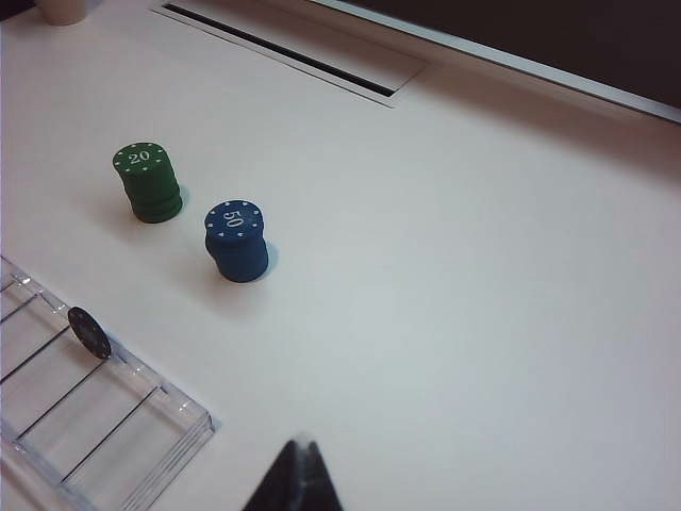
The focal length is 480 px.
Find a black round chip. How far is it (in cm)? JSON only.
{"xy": [88, 330], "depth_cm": 30.6}
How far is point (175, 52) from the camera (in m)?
0.581
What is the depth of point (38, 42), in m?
0.591
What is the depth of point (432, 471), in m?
0.278
